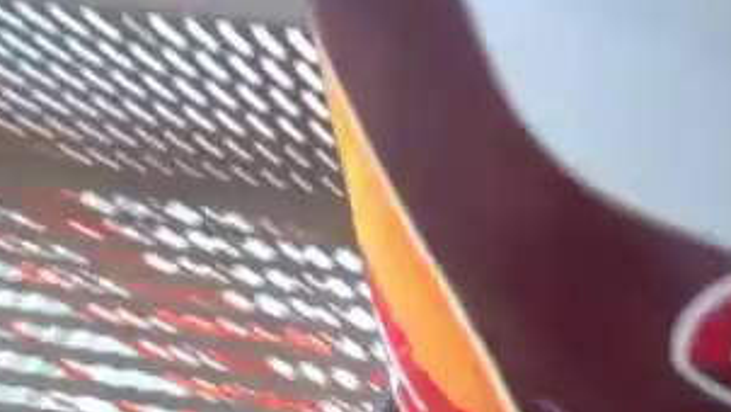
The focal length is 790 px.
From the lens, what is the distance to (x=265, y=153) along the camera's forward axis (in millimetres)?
299

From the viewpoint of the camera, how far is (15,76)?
31.0cm

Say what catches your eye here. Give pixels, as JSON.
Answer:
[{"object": "basket mesh", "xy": [18, 342]}]

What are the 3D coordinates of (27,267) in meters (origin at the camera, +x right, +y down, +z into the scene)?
(-0.115, 0.023, 0.307)

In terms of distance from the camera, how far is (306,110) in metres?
0.28

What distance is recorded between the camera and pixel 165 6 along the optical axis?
0.27 metres

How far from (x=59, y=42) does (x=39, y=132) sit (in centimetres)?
4.3

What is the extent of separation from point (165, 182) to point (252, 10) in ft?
0.26

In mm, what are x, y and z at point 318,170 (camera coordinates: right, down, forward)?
(-15, -12, 296)

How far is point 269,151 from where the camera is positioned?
0.30m

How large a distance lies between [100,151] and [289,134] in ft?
0.25

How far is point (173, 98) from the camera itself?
0.30 meters

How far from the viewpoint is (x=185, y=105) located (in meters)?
0.30

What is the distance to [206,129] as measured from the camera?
11.81 inches

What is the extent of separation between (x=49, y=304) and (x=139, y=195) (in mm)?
48
